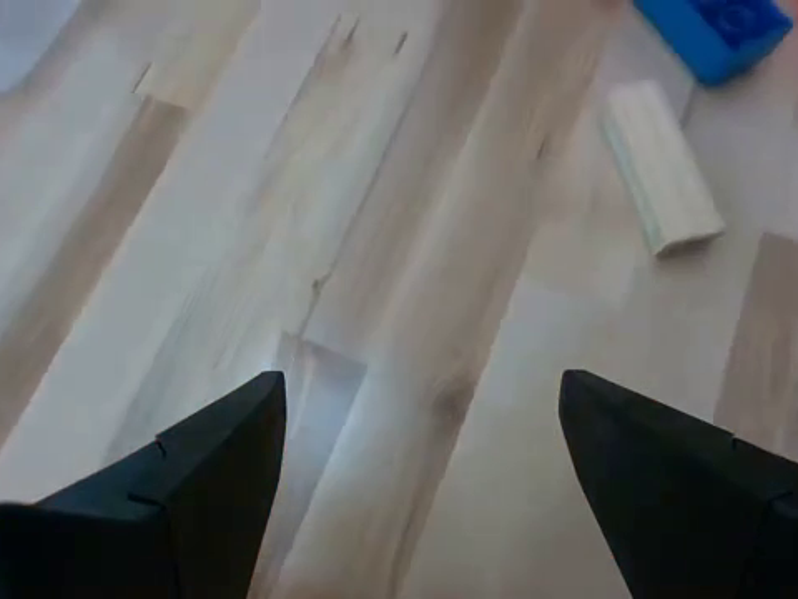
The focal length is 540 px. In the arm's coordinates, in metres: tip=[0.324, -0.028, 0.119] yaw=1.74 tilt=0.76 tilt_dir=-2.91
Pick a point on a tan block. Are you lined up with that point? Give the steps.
Tan block: at (662, 165)
Spot straight below the gripper: (416, 464)
Offset right in the picture ≈ 0.105 m
Offset up in the picture ≈ 0.114 m
Picture right, in the arm's axes = (cos(yaw), sin(yaw)) = (cos(1.74), sin(1.74)) = (-0.168, 0.986)
Picture up, in the arm's axes = (-sin(yaw), cos(yaw)) = (-0.986, -0.168)
Move = offset right × picture right + offset up × picture up = 0.105 × (-0.168, 0.986) + 0.114 × (-0.986, -0.168) = (-0.130, 0.084) m
New position = tip + move = (0.324, -0.028) + (-0.130, 0.084) = (0.194, 0.056) m
Distance to move = √((-0.130)² + 0.084²) = 0.155 m
Lined up (within 0.02 m)? 0.155 ≥ 0.02, so no
